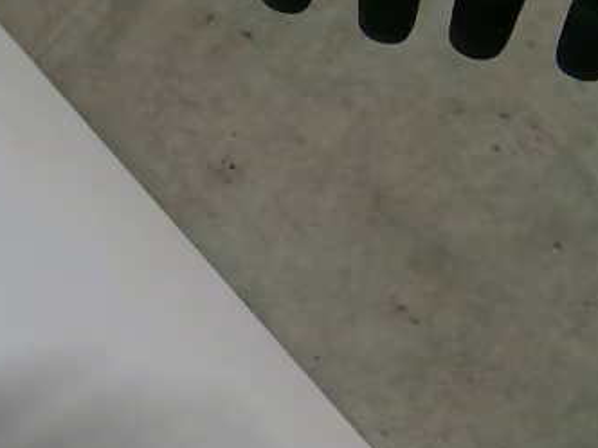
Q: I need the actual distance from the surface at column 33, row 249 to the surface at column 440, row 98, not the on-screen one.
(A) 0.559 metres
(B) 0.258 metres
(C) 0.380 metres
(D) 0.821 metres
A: (C) 0.380 metres
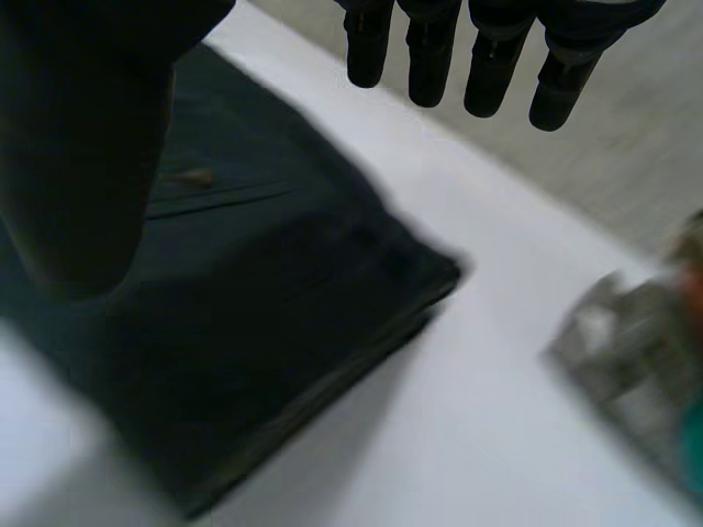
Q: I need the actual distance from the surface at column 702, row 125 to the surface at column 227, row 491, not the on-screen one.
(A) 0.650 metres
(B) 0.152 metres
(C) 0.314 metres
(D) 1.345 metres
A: (A) 0.650 metres
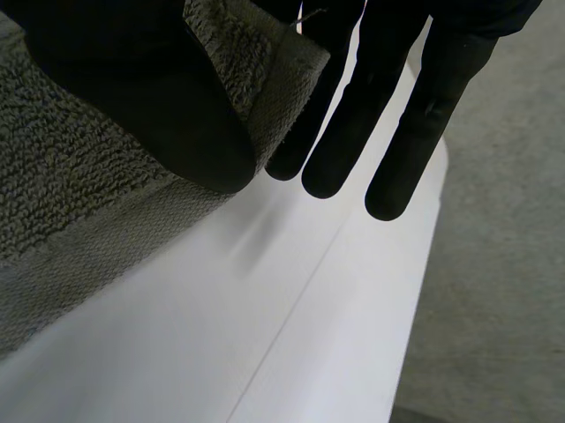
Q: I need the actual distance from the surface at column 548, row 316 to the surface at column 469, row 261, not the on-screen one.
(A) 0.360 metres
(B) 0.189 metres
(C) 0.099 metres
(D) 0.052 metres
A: (B) 0.189 metres
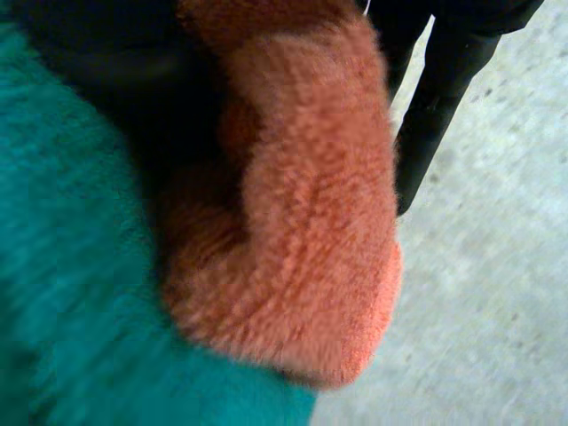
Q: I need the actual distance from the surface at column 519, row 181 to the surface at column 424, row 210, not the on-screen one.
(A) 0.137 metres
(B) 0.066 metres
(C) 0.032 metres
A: (A) 0.137 metres
